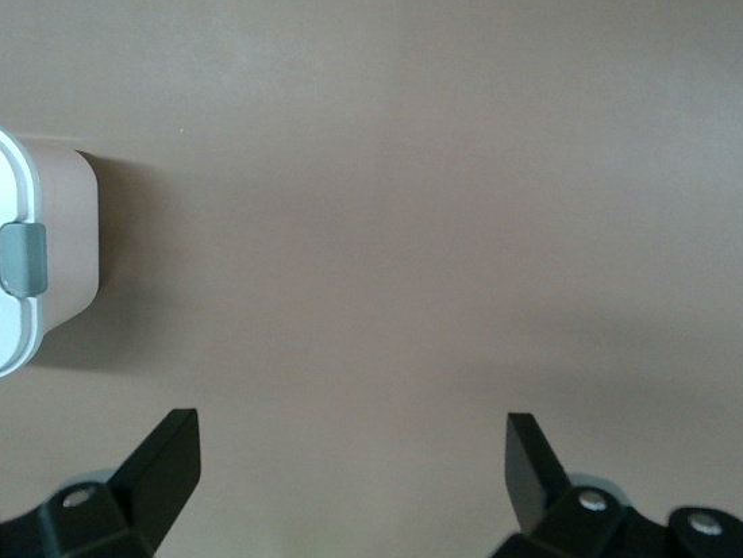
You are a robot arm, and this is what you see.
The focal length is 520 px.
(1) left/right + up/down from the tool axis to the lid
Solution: 32.9 cm left; 2.8 cm up
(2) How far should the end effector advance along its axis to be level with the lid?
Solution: 29.7 cm
